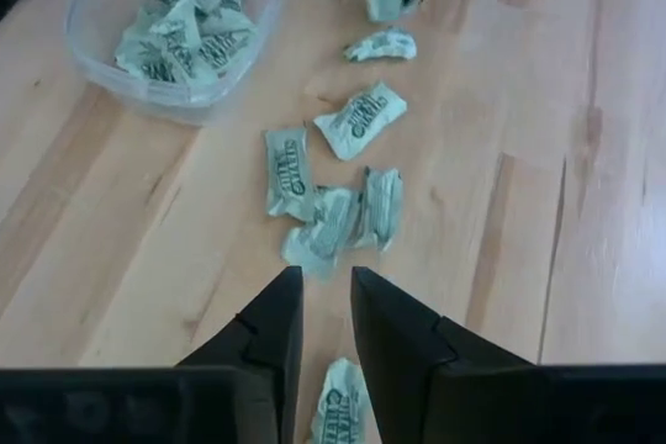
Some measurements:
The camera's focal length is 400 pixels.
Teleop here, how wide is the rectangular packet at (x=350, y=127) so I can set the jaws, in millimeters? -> approximately 28 mm
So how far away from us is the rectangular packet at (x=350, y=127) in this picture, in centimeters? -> approximately 24.0 cm
